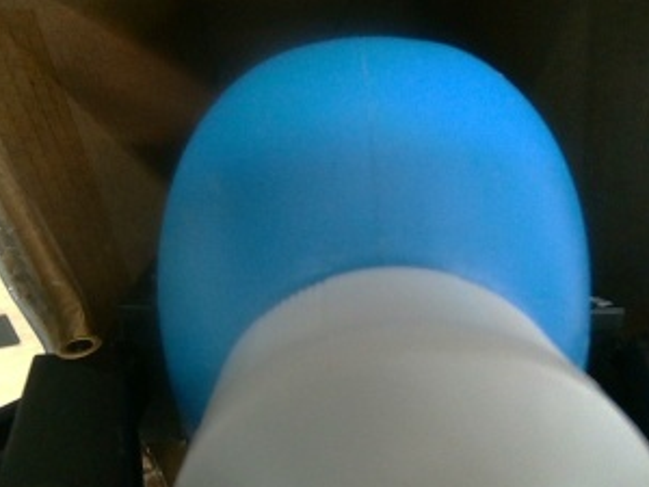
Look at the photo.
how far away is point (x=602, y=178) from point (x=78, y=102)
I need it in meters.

0.092 m

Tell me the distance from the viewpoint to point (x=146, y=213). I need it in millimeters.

96 mm

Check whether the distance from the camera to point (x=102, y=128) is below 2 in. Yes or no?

No

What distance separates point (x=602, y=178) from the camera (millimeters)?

78 mm

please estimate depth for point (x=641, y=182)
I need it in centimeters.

7.5 cm

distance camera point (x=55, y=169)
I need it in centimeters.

7.4 cm

